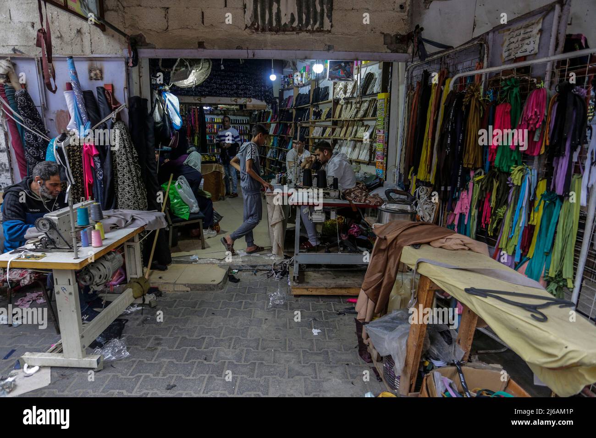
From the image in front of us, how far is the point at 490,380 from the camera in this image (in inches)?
91.4

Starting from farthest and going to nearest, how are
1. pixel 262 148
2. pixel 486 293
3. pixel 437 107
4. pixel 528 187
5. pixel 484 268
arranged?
pixel 262 148 → pixel 437 107 → pixel 528 187 → pixel 484 268 → pixel 486 293

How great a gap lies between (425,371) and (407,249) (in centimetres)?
88

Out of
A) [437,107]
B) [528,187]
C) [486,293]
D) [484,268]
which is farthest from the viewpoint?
[437,107]

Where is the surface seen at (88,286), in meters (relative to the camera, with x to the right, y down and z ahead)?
(-2.08, 0.67, 3.57)

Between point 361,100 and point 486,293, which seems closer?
point 486,293

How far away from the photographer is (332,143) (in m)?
8.38

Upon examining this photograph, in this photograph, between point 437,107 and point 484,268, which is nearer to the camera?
point 484,268

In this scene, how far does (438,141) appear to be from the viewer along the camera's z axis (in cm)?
413

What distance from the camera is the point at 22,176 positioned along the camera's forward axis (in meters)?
4.63

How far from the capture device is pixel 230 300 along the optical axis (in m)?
4.36

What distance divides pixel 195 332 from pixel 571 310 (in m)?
3.09

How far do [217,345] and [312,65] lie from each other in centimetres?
772

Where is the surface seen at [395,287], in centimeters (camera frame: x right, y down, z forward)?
(94, 66, 346)

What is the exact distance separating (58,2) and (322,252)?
13.0 feet

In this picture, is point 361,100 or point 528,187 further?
point 361,100

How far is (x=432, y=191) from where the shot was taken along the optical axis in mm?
4410

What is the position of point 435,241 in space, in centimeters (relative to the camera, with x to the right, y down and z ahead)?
(101, 16, 265)

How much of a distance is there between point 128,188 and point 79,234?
1.37 m

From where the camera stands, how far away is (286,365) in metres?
3.13

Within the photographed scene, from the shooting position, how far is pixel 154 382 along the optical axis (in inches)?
113

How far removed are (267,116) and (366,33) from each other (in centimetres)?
785

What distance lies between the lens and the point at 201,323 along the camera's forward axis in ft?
12.5
